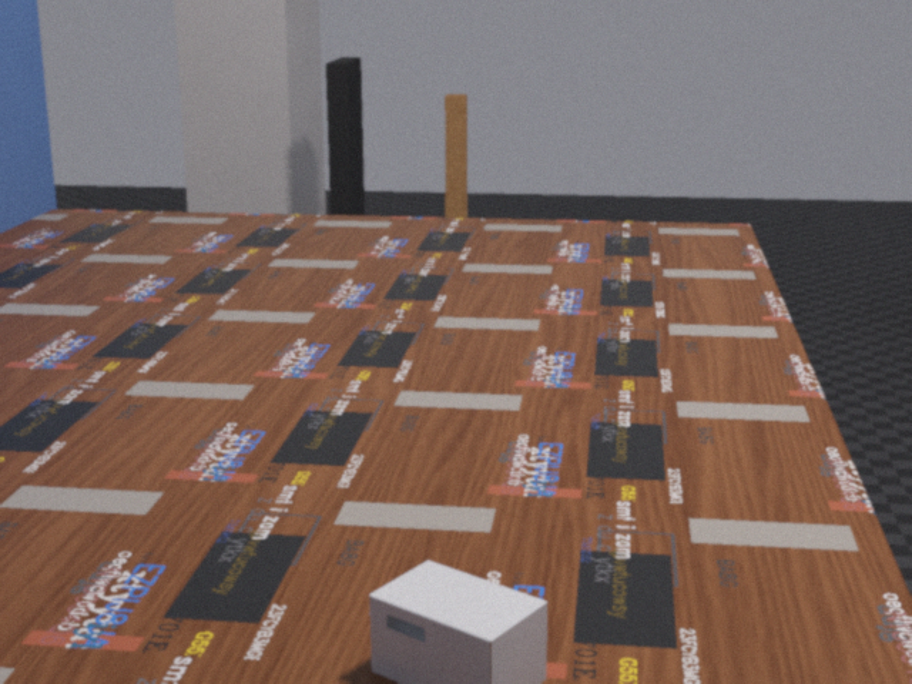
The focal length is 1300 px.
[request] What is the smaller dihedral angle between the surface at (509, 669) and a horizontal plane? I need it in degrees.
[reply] Approx. 90 degrees.
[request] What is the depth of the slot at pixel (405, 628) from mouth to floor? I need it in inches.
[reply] Approx. 0.3in.
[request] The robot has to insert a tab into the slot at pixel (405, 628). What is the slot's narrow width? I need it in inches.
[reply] Approx. 0.3in.
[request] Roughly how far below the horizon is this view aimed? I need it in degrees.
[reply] Approx. 17 degrees.
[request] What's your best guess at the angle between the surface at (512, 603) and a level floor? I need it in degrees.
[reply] Approx. 0 degrees.
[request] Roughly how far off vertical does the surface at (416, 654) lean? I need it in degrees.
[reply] Approx. 0 degrees.
